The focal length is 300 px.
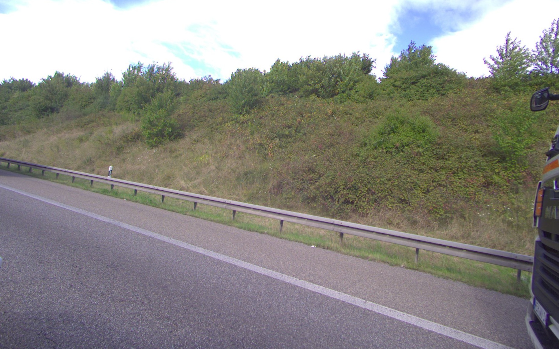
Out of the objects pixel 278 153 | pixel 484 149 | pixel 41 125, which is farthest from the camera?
pixel 41 125

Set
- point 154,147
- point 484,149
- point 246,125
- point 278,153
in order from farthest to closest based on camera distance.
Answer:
point 154,147 → point 246,125 → point 278,153 → point 484,149

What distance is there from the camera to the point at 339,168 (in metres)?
13.3

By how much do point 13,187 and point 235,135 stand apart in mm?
13144

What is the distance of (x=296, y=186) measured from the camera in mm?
14078

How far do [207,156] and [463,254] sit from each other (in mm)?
16007

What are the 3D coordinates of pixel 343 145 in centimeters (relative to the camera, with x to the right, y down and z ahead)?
(334, -146, 1554)

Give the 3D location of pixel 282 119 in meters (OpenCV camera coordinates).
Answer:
(0.23, -3.60, 20.26)

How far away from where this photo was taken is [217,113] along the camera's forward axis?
2822 centimetres

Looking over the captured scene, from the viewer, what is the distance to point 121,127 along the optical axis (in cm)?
3199

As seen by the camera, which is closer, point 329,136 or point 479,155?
point 479,155

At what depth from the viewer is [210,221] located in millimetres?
9979

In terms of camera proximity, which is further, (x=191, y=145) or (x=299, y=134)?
(x=191, y=145)

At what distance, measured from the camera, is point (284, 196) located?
1352cm

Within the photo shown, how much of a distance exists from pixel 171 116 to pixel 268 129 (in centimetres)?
1365

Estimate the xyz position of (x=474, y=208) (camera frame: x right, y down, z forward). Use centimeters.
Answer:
(688, 116, 1040)

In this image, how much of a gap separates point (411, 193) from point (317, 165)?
449cm

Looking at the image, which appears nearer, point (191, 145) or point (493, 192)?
point (493, 192)

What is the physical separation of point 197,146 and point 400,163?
15751 millimetres

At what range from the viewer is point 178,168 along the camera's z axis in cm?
1993

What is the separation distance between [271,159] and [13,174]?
15.1 metres

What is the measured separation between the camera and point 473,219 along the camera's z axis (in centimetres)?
1020

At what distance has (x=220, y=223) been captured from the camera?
9.49 m
